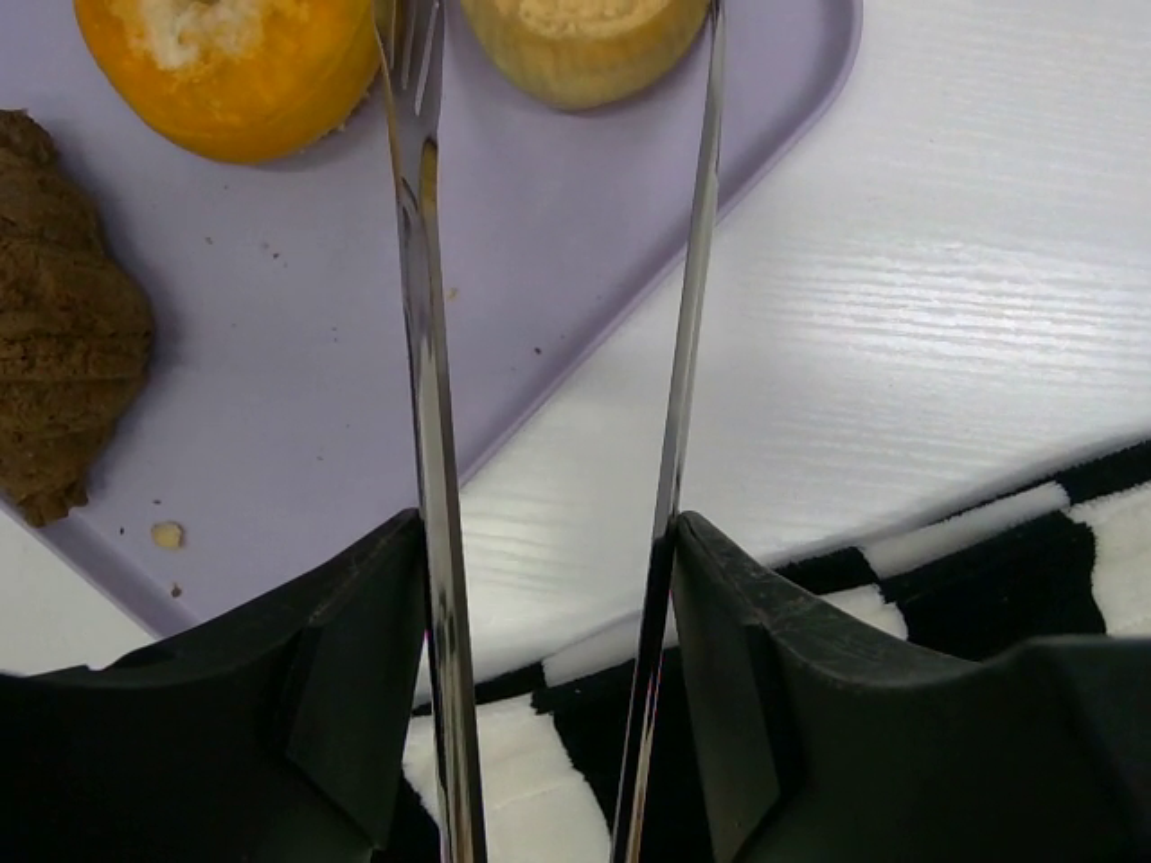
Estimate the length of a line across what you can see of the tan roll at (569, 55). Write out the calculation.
Real span ~ 5.3 cm
Opposite edges: (488, 55), (686, 55)
Span in pixels = 686 - 488 = 198 px
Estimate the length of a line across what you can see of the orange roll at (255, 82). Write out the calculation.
Real span ~ 6.7 cm
Opposite edges: (112, 82), (371, 82)
Span in pixels = 371 - 112 = 259 px
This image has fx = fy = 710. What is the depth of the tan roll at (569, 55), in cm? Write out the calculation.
Depth = focal length * real span / span in pixels = 710 * 5.3 / 198 = 19.0 cm
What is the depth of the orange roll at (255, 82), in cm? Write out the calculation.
Depth = focal length * real span / span in pixels = 710 * 6.7 / 259 = 18.4 cm
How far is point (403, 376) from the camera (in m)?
0.232
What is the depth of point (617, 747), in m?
0.239
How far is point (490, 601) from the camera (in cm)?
24.8
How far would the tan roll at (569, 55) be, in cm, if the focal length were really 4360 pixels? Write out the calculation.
Depth = focal length * real span / span in pixels = 4360 * 5.3 / 198 = 116.7 cm
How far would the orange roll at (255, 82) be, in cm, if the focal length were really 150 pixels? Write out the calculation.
Depth = focal length * real span / span in pixels = 150 * 6.7 / 259 = 3.9 cm
